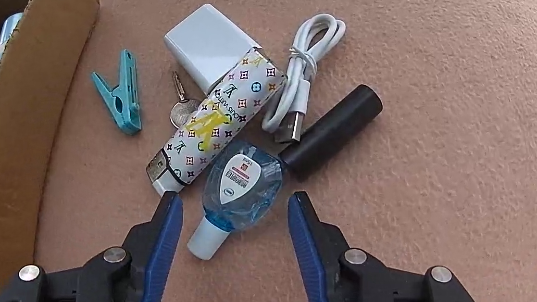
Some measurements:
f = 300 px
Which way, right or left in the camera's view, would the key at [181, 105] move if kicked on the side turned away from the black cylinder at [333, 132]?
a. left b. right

b. right

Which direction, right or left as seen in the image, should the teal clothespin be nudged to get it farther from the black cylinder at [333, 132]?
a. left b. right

a. left

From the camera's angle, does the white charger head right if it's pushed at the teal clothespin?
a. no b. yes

a. no

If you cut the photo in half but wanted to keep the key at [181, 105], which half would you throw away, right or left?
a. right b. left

a. right

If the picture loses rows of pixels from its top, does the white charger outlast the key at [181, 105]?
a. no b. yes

a. no

